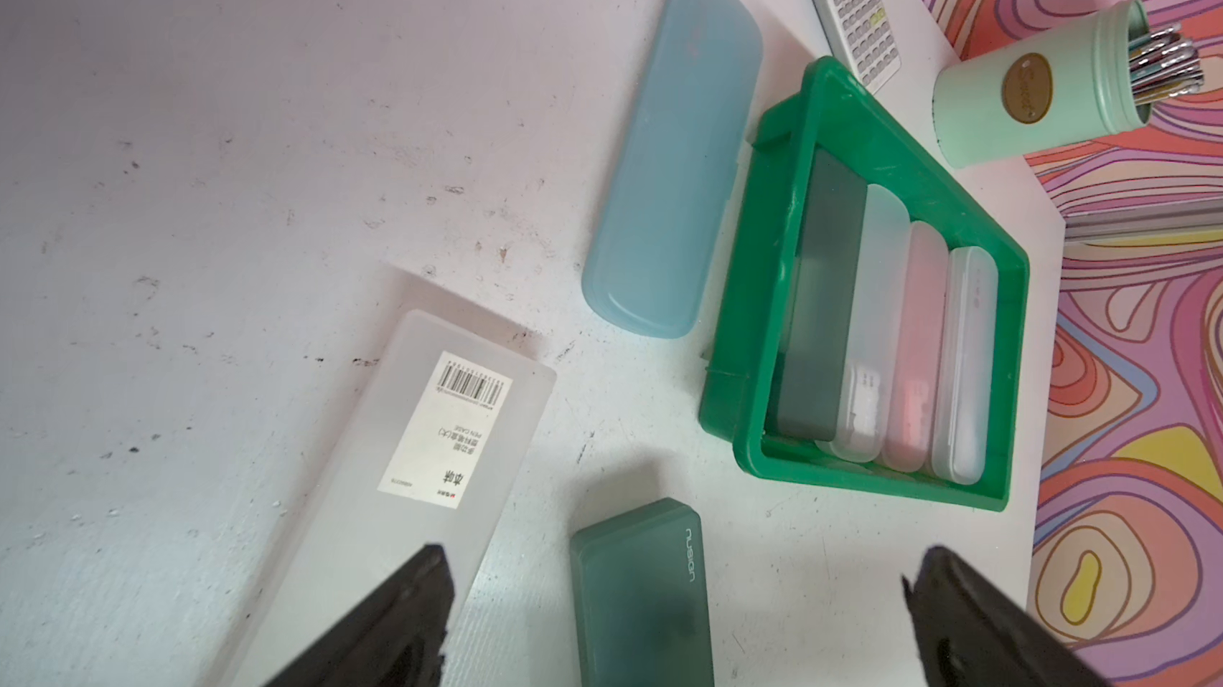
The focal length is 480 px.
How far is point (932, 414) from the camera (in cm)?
46.2
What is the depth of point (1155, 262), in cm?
72.5
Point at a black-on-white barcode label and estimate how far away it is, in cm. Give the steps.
Pixel: (451, 424)
Edges: (411, 419), (481, 450)
Apparent span = sqrt((481 - 411)**2 + (450 - 419)**2) = 77 px
Real span ~ 3.1 cm
Depth = focal length * real span / apparent span = 480 * 3.1 / 77 = 19.3 cm
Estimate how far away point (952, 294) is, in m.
0.475
